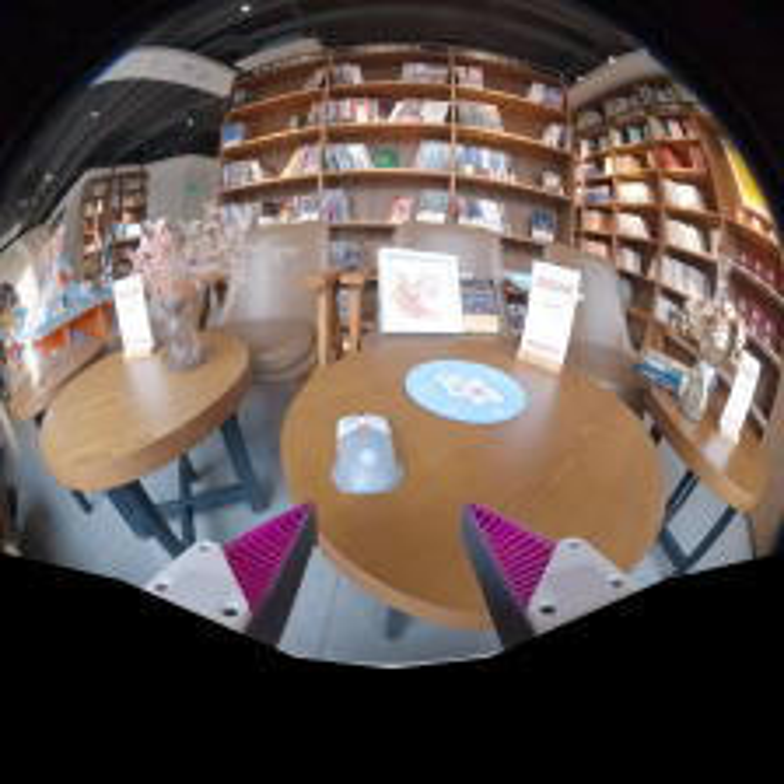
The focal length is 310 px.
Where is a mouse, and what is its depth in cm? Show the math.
Pixel: (365, 463)
Edges: (337, 453), (393, 453)
Size in pixels = 393 - 337 = 56 px
Physical size: about 5.8 cm
Distance from the camera = focal length * physical size / size in pixels = 310 * 5.8 / 56 = 32.1 cm
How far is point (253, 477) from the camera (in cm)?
75.9
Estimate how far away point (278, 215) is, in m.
1.89
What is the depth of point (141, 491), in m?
0.39
